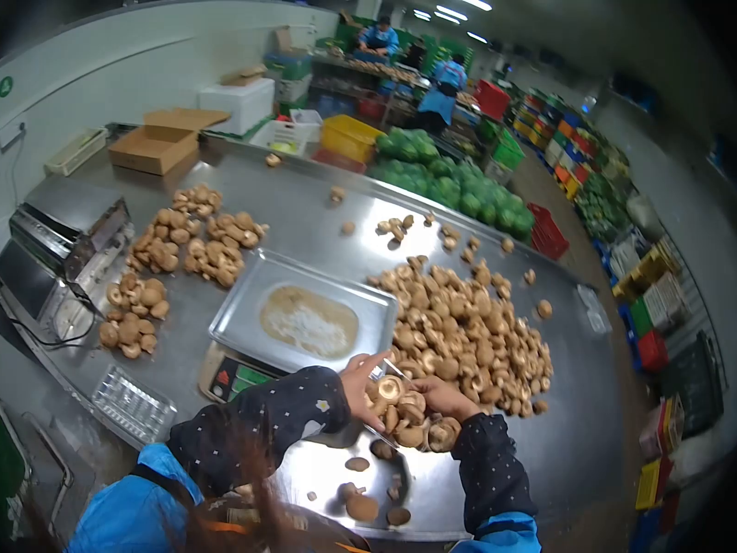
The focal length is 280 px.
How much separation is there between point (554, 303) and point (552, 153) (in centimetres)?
770.0

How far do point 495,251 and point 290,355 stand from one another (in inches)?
39.79

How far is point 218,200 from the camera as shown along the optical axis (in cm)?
76.8

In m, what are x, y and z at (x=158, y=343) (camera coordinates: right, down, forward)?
(-0.470, 0.156, 0.497)

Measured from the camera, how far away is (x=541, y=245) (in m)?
2.35

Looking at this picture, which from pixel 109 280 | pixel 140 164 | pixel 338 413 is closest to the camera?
pixel 338 413

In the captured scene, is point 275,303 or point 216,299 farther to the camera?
point 216,299

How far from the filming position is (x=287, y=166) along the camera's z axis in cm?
105.1

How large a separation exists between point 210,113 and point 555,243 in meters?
3.07

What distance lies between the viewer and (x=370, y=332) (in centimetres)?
57.6

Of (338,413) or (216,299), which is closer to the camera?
(338,413)

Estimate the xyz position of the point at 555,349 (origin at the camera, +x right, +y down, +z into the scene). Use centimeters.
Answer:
(69.4, 26.7, 85.0)

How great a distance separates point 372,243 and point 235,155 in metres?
0.70

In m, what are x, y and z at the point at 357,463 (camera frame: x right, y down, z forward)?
(-0.015, 0.377, 0.482)

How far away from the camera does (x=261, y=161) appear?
1.03 metres

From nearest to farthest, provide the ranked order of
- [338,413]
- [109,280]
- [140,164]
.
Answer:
[338,413] < [109,280] < [140,164]

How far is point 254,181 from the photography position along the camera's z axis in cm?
99.9

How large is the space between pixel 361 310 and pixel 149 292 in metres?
0.50

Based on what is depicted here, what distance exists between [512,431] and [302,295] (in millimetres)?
651

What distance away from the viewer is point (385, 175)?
7.021 feet

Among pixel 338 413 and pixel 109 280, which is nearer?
pixel 338 413

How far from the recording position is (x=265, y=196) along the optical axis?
960mm

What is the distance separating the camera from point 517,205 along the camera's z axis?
2002mm
